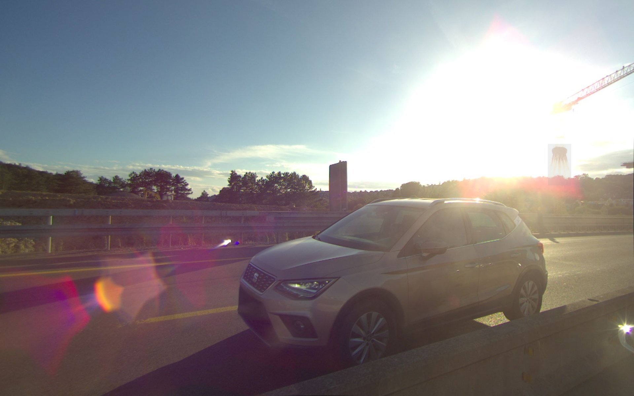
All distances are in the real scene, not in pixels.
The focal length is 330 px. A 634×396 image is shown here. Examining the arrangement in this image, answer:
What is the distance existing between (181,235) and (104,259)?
881 cm

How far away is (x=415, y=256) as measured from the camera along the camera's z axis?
3270 mm

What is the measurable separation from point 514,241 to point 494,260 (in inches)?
18.9

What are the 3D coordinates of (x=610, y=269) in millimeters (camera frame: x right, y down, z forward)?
(6626, 1521, 7404)

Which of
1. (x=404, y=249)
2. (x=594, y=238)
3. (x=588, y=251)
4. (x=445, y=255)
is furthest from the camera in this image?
(x=594, y=238)

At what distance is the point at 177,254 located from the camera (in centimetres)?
828

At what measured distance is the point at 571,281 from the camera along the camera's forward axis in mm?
6187

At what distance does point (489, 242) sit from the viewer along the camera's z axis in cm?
344

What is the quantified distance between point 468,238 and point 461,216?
0.30 meters

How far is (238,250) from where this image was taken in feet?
29.6

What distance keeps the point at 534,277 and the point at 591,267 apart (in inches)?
196

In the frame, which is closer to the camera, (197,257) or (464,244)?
(464,244)

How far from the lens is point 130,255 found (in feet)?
26.2

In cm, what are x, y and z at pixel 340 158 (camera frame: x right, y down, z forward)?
(89, -169, 1356)

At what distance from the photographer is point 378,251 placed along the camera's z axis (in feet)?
10.9

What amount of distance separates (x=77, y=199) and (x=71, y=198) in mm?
264

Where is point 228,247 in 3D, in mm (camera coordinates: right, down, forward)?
(-2665, 1351, 9593)

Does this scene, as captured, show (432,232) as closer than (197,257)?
Yes

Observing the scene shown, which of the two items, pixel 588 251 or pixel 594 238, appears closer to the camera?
pixel 588 251

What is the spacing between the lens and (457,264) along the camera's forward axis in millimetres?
3389

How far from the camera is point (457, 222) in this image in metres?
3.73

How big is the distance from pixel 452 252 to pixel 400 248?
1.82 ft

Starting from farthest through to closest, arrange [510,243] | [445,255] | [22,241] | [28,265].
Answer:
[22,241]
[28,265]
[510,243]
[445,255]
